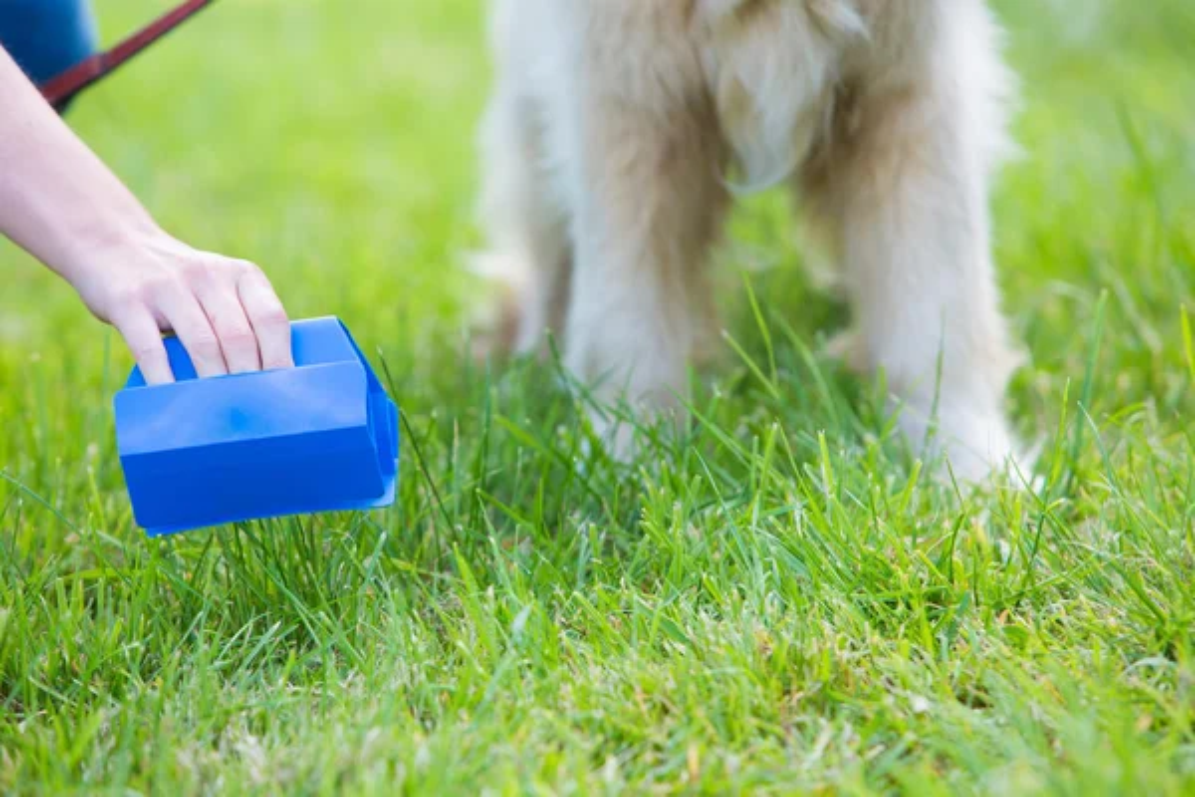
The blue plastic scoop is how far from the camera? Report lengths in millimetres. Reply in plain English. Somewhere near 1038 mm.
